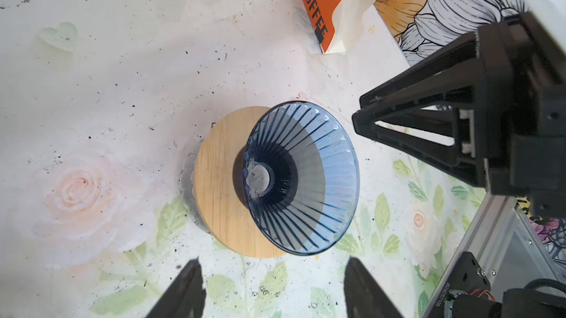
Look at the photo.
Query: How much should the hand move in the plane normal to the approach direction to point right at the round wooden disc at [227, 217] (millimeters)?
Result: 35 mm left and 65 mm down
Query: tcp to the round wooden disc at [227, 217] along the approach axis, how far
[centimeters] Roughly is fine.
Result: About 9 cm
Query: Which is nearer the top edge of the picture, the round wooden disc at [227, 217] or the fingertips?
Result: The round wooden disc at [227, 217]
